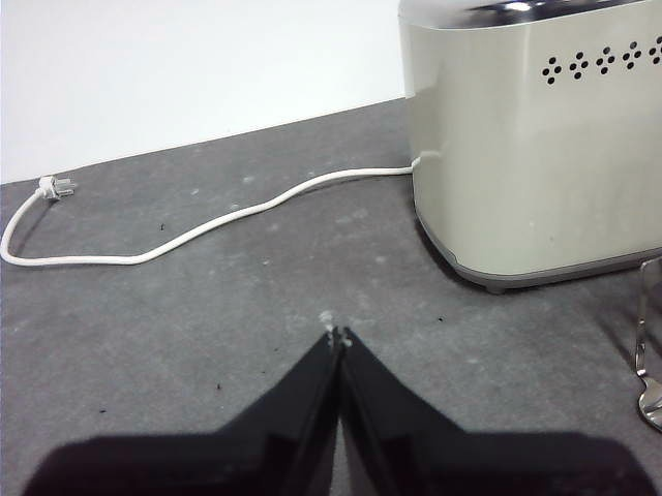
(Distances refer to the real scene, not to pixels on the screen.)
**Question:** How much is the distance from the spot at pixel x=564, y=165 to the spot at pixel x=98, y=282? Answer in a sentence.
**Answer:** It's about 38.2 centimetres.

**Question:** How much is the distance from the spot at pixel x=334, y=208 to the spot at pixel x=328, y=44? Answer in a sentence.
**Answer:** It's about 34.5 centimetres.

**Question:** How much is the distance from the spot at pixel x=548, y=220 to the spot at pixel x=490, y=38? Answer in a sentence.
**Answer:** It's about 10.8 centimetres.

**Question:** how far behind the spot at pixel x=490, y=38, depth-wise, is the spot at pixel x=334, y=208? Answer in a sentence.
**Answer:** The spot at pixel x=334, y=208 is 24.4 centimetres farther back.

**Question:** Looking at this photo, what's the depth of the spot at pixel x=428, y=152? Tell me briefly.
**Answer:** Estimated at 31.4 centimetres.

